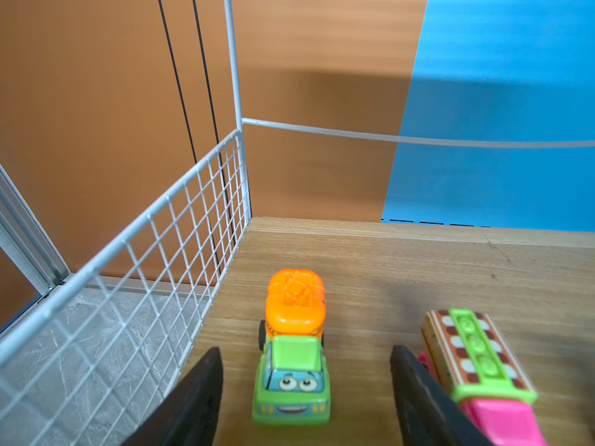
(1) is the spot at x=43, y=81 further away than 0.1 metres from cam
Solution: Yep.
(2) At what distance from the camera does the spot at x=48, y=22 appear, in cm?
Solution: 28.8 centimetres from the camera.
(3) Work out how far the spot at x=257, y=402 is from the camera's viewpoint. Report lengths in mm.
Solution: The depth is 93 millimetres.
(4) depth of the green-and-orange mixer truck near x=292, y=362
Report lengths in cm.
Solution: Roughly 9.2 centimetres.
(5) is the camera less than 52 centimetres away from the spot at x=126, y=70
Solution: Yep.
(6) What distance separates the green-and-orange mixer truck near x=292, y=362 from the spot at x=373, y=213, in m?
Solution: 0.314 metres or so.
